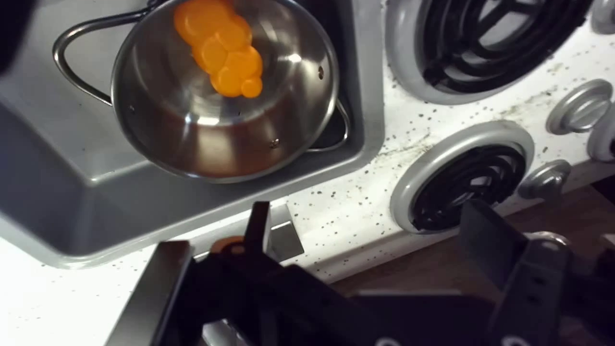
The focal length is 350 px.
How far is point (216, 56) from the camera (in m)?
0.190
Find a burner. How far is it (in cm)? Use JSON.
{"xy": [473, 167], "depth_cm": 29.1}
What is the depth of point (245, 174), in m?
0.245
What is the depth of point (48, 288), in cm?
27.7
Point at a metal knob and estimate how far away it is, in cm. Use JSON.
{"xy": [543, 183], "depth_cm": 34.4}
